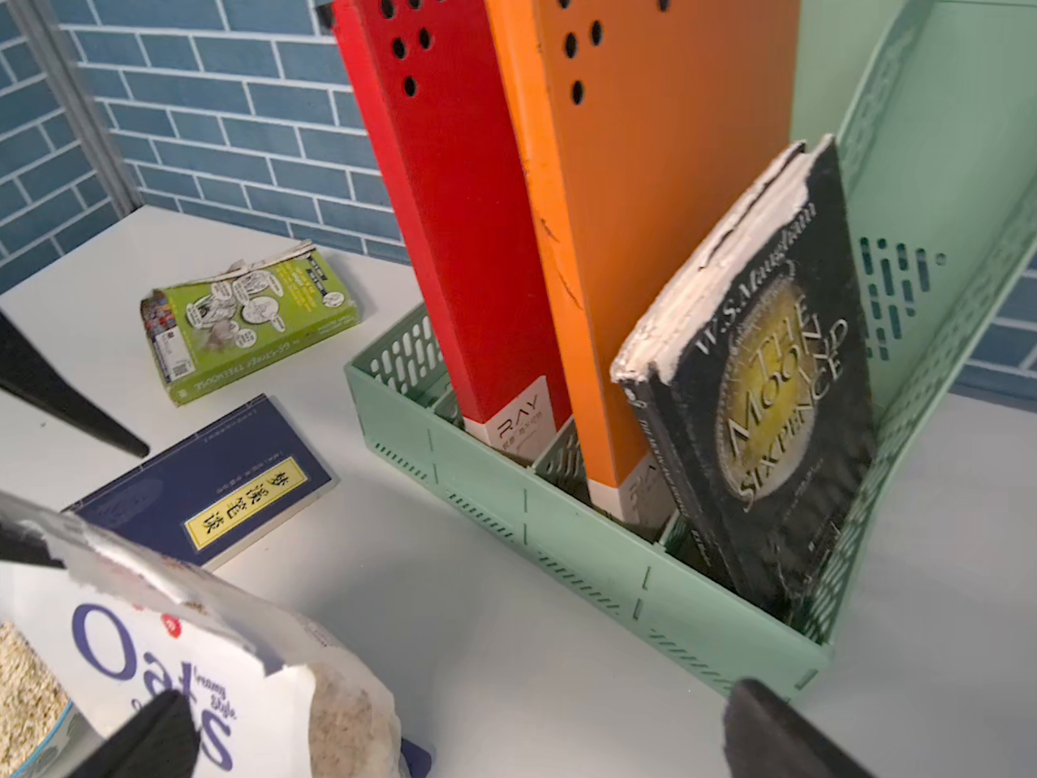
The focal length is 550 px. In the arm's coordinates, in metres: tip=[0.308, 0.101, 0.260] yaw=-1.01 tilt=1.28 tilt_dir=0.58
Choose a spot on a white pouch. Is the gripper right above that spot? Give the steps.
White pouch: at (131, 621)
Where the gripper would land: below the picture
Error right in the picture ~ -0.117 m
Error up in the picture ~ 0.053 m
Picture right, in the arm's axes = (cos(yaw), sin(yaw)) = (cos(-1.01), sin(-1.01)) = (0.532, -0.847)
Picture up, in the arm's axes = (-sin(yaw), cos(yaw)) = (0.847, 0.532)
Move = error right * picture right + error up * picture up = -0.117 * (0.532, -0.847) + 0.053 * (0.847, 0.532) = (-0.017, 0.127) m
Goal = tip + move = (0.308, 0.101) + (-0.017, 0.127) = (0.291, 0.228) m
Length of the move = sqrt((-0.017)**2 + 0.127**2) = 0.128 m
Lined up (within 0.02 m)? 0.128 >= 0.02, so no
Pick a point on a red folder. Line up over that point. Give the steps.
Red folder: at (413, 32)
Where the gripper would land: below the picture
Error right in the picture ~ -0.014 m
Error up in the picture ~ 0.256 m
Picture right, in the arm's axes = (cos(yaw), sin(yaw)) = (cos(-1.01), sin(-1.01)) = (0.532, -0.847)
Picture up, in the arm's axes = (-sin(yaw), cos(yaw)) = (0.847, 0.532)
Move = error right * picture right + error up * picture up = -0.014 * (0.532, -0.847) + 0.256 * (0.847, 0.532) = (0.209, 0.148) m
Goal = tip + move = (0.308, 0.101) + (0.209, 0.148) = (0.517, 0.249) m
Length of the move = sqrt(0.209**2 + 0.148**2) = 0.256 m
Lined up to begin with (within 0.02 m)? 0.256 >= 0.02, so no
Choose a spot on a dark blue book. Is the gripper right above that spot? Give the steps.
Dark blue book: at (234, 479)
Where the gripper would land: below the picture
Error right in the picture ~ -0.196 m
Error up in the picture ~ 0.250 m
Picture right, in the arm's axes = (cos(yaw), sin(yaw)) = (cos(-1.01), sin(-1.01)) = (0.532, -0.847)
Picture up, in the arm's axes = (-sin(yaw), cos(yaw)) = (0.847, 0.532)
Move = error right * picture right + error up * picture up = -0.196 * (0.532, -0.847) + 0.250 * (0.847, 0.532) = (0.107, 0.299) m
Goal = tip + move = (0.308, 0.101) + (0.107, 0.299) = (0.415, 0.400) m
Length of the move = sqrt(0.107**2 + 0.299**2) = 0.318 m
Lined up (within 0.02 m)? 0.318 >= 0.02, so no
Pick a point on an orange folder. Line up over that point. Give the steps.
Orange folder: at (645, 36)
Where the gripper would land: below the picture
Error right in the picture ~ 0.085 m
Error up in the picture ~ 0.229 m
Picture right, in the arm's axes = (cos(yaw), sin(yaw)) = (cos(-1.01), sin(-1.01)) = (0.532, -0.847)
Picture up, in the arm's axes = (-sin(yaw), cos(yaw)) = (0.847, 0.532)
Move = error right * picture right + error up * picture up = 0.085 * (0.532, -0.847) + 0.229 * (0.847, 0.532) = (0.239, 0.050) m
Goal = tip + move = (0.308, 0.101) + (0.239, 0.050) = (0.547, 0.151) m
Length of the move = sqrt(0.239**2 + 0.050**2) = 0.244 m
Lined up to begin with (within 0.02 m)? 0.244 >= 0.02, so no
